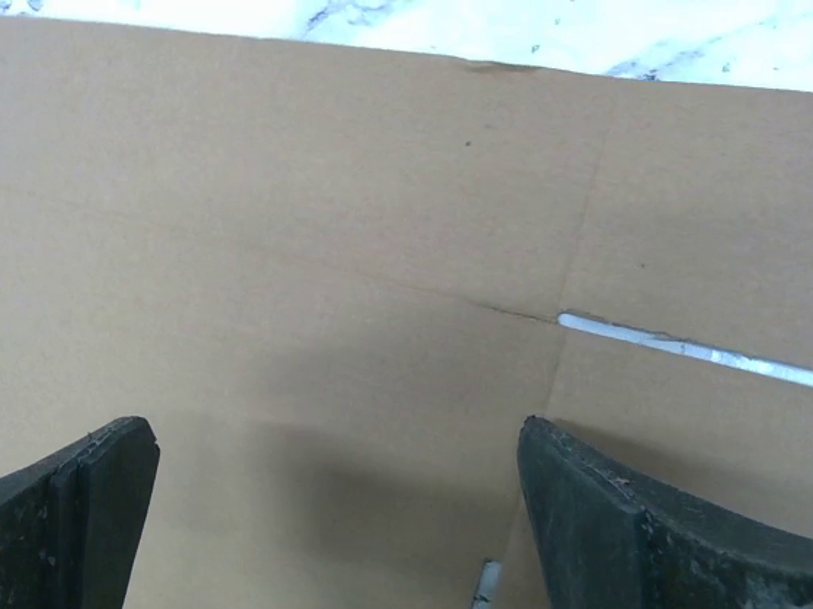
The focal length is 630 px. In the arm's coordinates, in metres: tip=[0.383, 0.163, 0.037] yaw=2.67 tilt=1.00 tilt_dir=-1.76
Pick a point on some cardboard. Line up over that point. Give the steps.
Cardboard: at (255, 240)
Where the gripper would land: (369, 428)
Offset right in the image ≈ -0.034 m
Offset up in the image ≈ 0.053 m
Image right, in the arm's axes = (cos(yaw), sin(yaw)) = (cos(2.67), sin(2.67)) = (-0.891, 0.454)
Image up, in the arm's axes = (-sin(yaw), cos(yaw)) = (-0.454, -0.891)
Move = offset right × image right + offset up × image up = -0.034 × (-0.891, 0.454) + 0.053 × (-0.454, -0.891) = (0.006, -0.063) m
Target = tip + move = (0.383, 0.163) + (0.006, -0.063) = (0.389, 0.100) m
Length of the move = √(0.006² + (-0.063)²) = 0.063 m
Lined up to begin with (within 0.02 m)? 0.063 ≥ 0.02, so no
